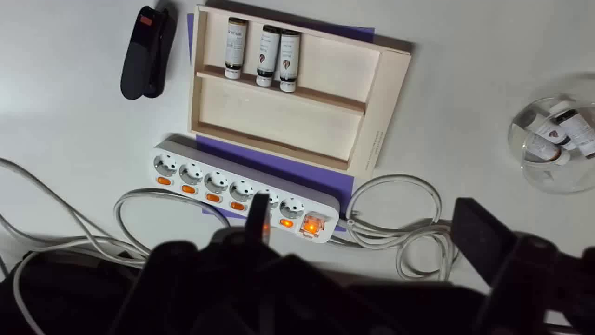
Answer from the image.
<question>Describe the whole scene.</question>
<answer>A light tabletop is seen from above, with a wooden tray holding three small bottles, a black stapler to its left, and a clear round container with more bottles at the right. A white power strip with orange switches lies below the tray, with pale cables looped on both sides. Dark, blurry gripper parts cover much of the bottom edge.</answer>
<question>Compute the depth of the small switch seen at <286, 223> in camera coordinates. (Unit: mm) Just the number.</question>
<answer>554</answer>
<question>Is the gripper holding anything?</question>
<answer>No, the dark gripper at the bottom of the photo doesn't appear to be holding anything.</answer>
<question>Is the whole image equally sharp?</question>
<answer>No, the items on the table are fairly clear, but the dark parts in the foreground are blurry.</answer>
